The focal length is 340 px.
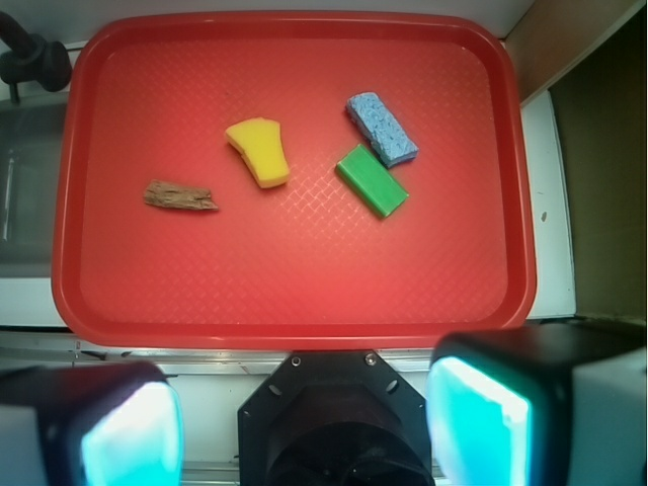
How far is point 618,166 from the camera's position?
235 mm

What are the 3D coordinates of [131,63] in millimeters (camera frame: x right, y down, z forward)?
(-163, -170, 294)

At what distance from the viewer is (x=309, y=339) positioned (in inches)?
10.40

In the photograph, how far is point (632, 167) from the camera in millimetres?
223

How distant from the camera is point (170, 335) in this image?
26.5 cm

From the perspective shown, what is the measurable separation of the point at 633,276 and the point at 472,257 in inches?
4.69

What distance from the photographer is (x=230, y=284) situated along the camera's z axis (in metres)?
0.28

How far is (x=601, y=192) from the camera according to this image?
254 mm

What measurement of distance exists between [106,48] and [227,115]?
133 millimetres

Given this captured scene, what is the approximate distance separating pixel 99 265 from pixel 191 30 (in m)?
0.22

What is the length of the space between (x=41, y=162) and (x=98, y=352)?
186mm

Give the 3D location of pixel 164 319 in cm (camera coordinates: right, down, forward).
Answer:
(-12.0, 6.0, 27.7)

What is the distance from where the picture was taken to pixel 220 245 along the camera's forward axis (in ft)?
0.92

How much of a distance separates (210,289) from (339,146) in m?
0.17

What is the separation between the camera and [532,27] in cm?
27.0

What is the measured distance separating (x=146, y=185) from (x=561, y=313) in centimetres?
38.3

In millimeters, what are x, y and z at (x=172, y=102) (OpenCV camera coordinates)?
(-121, -129, 291)

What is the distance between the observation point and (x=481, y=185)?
11.33 inches
